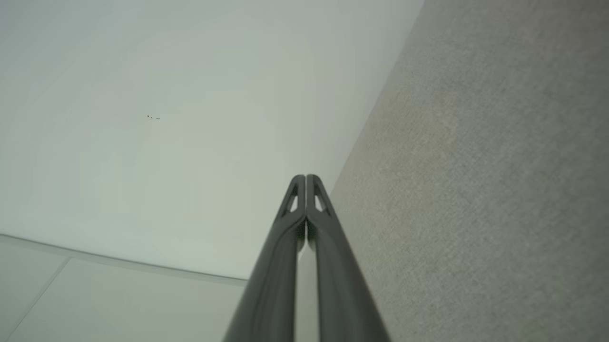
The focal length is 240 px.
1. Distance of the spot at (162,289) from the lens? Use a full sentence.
Looking through the camera, the spot at (162,289) is about 40.8 inches away.
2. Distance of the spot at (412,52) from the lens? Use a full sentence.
Looking through the camera, the spot at (412,52) is about 12.7 inches away.
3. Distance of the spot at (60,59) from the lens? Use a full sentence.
Looking through the camera, the spot at (60,59) is about 23.1 inches away.
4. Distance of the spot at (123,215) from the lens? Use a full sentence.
Looking through the camera, the spot at (123,215) is about 35.7 inches away.
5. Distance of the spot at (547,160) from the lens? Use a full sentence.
Looking through the camera, the spot at (547,160) is about 5.2 inches away.
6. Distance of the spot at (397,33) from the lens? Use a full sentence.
Looking through the camera, the spot at (397,33) is about 20.7 inches away.
